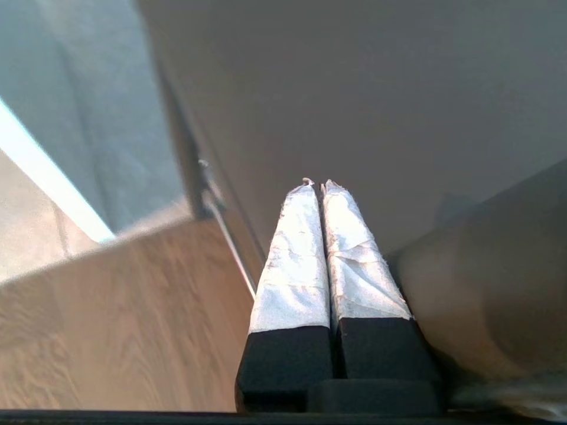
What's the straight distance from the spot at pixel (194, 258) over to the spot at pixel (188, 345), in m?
0.177

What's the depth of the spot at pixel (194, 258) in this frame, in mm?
817

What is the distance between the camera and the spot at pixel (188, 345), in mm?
751

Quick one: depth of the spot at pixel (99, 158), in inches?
35.3

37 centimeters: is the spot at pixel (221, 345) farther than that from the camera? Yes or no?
Yes.

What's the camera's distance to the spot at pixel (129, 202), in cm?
85.8

